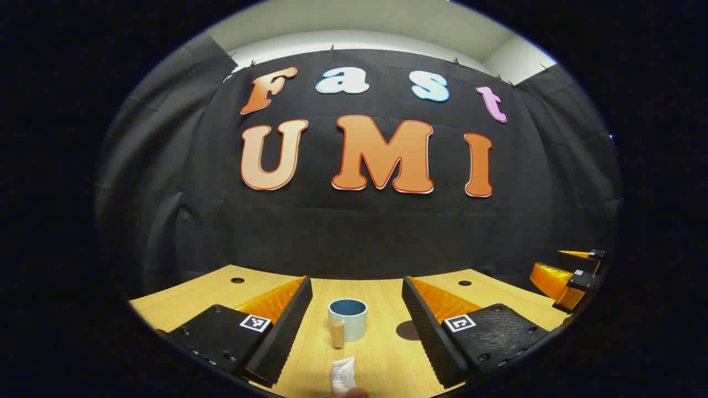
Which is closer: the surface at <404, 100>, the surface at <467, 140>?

The surface at <467, 140>

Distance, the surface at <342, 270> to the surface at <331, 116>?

712 mm

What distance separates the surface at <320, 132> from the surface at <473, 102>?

721 mm

